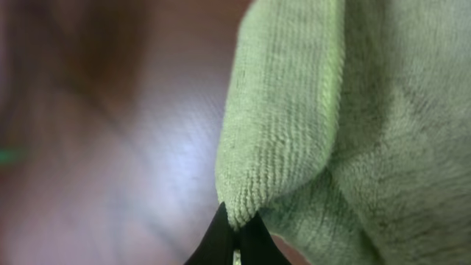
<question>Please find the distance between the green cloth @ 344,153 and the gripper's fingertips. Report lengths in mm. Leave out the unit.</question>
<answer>63</answer>
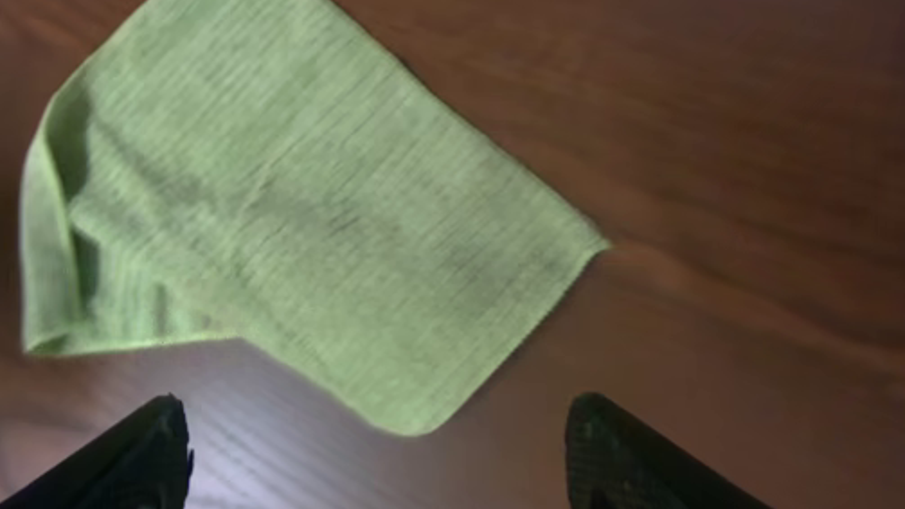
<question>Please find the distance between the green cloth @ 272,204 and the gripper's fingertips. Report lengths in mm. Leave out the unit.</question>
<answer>230</answer>
